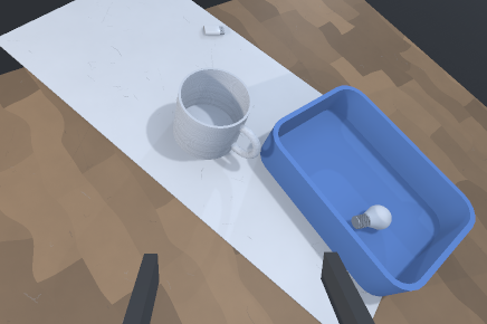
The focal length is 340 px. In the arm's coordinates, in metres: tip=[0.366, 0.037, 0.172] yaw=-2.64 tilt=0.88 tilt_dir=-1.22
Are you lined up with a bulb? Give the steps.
Bulb: pixel (373, 218)
Going straight down, the gripper lands at: (178, 313)
Error right in the picture ≈ 0.238 m
Error up in the picture ≈ 0.105 m
Picture right, in the arm's axes = (cos(yaw), sin(yaw)) = (cos(-2.64), sin(-2.64)) = (-0.877, -0.481)
Picture up, in the arm's axes = (-sin(yaw), cos(yaw)) = (0.481, -0.877)
Move = error right * picture right + error up * picture up = 0.238 * (-0.877, -0.481) + 0.105 * (0.481, -0.877) = (-0.158, -0.207) m
Target = tip + move = (0.366, 0.037) + (-0.158, -0.207) = (0.208, -0.170) m
Length of the move = sqrt((-0.158)^2 + (-0.207)^2) = 0.260 m
Lined up (within 0.02 m)? 0.260 >= 0.02, so no
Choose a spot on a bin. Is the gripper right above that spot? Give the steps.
Bin: pixel (361, 179)
Going straight down, the gripper lands at: (178, 313)
Error right in the picture ≈ 0.251 m
Error up in the picture ≈ 0.171 m
Picture right, in the arm's axes = (cos(yaw), sin(yaw)) = (cos(-2.64), sin(-2.64)) = (-0.877, -0.481)
Picture up, in the arm's axes = (-sin(yaw), cos(yaw)) = (0.481, -0.877)
Move = error right * picture right + error up * picture up = 0.251 * (-0.877, -0.481) + 0.171 * (0.481, -0.877) = (-0.138, -0.271) m
Target = tip + move = (0.366, 0.037) + (-0.138, -0.271) = (0.228, -0.234) m
Length of the move = sqrt((-0.138)^2 + (-0.271)^2) = 0.304 m
Lined up (within 0.02 m)? 0.304 >= 0.02, so no
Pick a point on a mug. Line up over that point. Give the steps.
Mug: pixel (216, 107)
Going straight down, the gripper lands at: (178, 313)
Error right in the picture ≈ 0.038 m
Error up in the picture ≈ 0.268 m
Picture right, in the arm's axes = (cos(yaw), sin(yaw)) = (cos(-2.64), sin(-2.64)) = (-0.877, -0.481)
Picture up, in the arm's axes = (-sin(yaw), cos(yaw)) = (0.481, -0.877)
Move = error right * picture right + error up * picture up = 0.038 * (-0.877, -0.481) + 0.268 * (0.481, -0.877) = (0.096, -0.253) m
Target = tip + move = (0.366, 0.037) + (0.096, -0.253) = (0.462, -0.216) m
Length of the move = sqrt(0.096^2 + (-0.253)^2) = 0.271 m
Lined up already (within 0.02 m)? 0.271 >= 0.02, so no
